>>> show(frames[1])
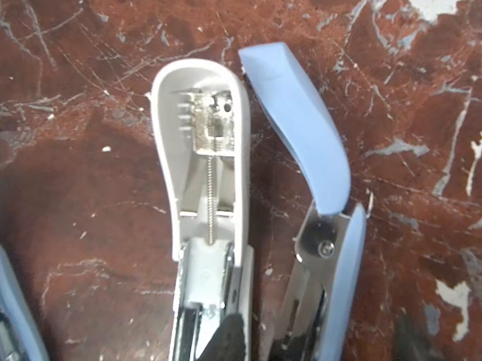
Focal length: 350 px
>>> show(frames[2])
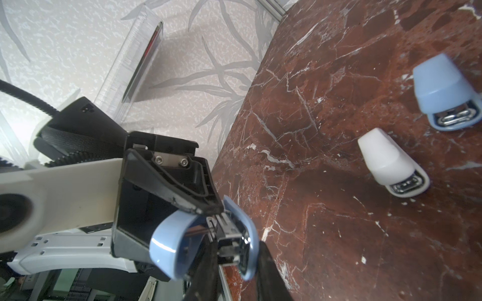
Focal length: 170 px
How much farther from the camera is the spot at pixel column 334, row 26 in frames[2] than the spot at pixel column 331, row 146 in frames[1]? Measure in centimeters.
23 cm.
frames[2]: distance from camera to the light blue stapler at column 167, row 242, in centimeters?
Approx. 8 cm.
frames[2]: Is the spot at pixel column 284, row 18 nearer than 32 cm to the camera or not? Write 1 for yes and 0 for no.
0
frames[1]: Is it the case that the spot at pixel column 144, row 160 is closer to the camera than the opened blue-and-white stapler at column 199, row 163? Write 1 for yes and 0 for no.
0
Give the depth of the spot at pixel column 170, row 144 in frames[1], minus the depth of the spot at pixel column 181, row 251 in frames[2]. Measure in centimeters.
3 cm.
